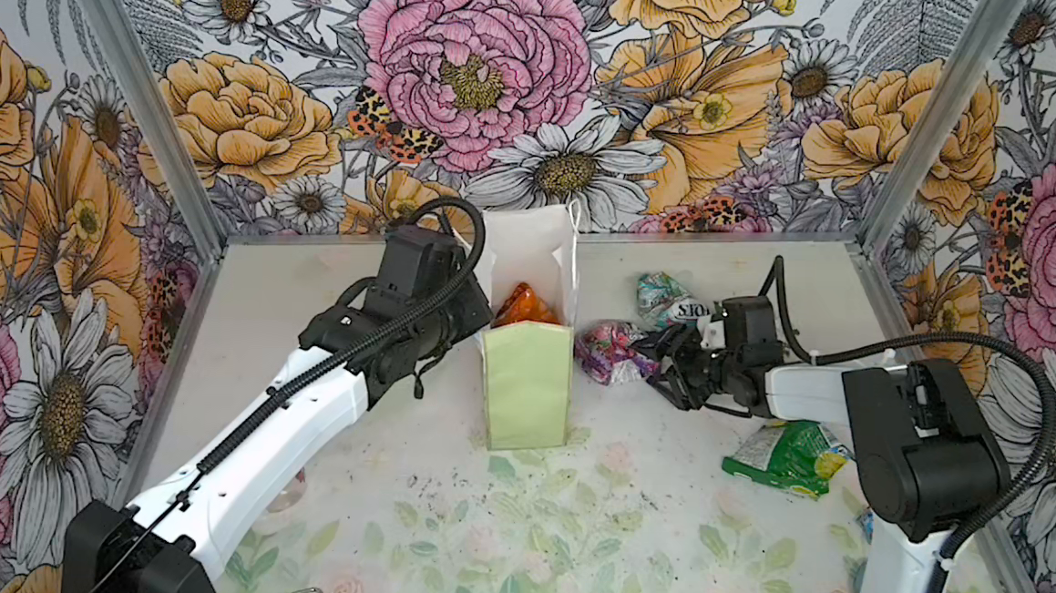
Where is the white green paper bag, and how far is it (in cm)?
(529, 366), 81.0 cm
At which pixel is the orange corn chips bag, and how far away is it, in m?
(523, 304), 0.990 m
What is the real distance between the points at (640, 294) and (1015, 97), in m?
0.568
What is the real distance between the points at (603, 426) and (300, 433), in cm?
58.0
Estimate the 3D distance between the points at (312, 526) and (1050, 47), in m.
1.121
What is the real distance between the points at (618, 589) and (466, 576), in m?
0.189
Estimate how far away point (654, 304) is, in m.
1.102
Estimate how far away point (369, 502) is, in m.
0.931
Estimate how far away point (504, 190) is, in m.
1.202
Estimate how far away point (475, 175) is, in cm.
116.8
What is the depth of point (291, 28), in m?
0.973
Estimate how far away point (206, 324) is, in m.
1.137
